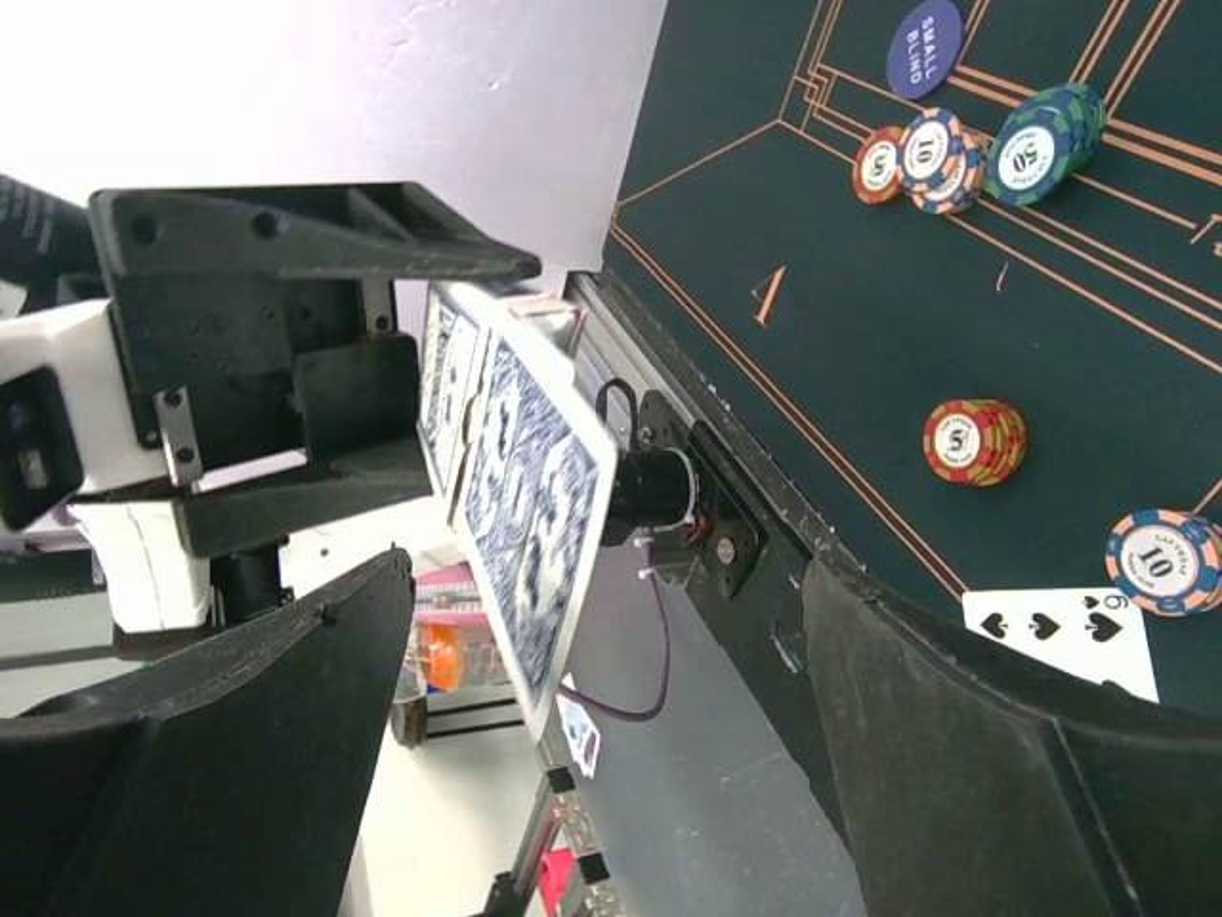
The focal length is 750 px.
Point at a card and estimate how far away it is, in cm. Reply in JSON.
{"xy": [1083, 631], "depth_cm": 33.4}
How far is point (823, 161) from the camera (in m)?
0.47
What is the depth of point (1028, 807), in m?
0.07
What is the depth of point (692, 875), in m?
0.65
